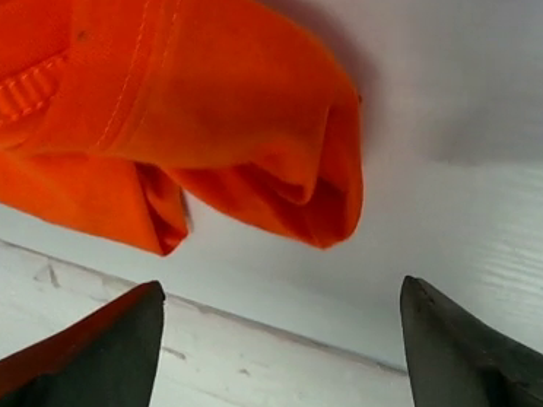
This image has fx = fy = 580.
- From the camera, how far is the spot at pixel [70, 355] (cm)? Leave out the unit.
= 9.6
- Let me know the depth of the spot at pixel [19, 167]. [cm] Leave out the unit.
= 21.0
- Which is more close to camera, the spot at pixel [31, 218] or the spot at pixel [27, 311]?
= spot at pixel [31, 218]
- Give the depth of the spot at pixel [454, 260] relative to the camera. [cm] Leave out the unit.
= 18.8
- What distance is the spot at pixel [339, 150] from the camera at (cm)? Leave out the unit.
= 14.7
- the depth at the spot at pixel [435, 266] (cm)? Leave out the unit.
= 19.3
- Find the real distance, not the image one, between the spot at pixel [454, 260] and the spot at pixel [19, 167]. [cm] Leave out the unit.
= 15.5
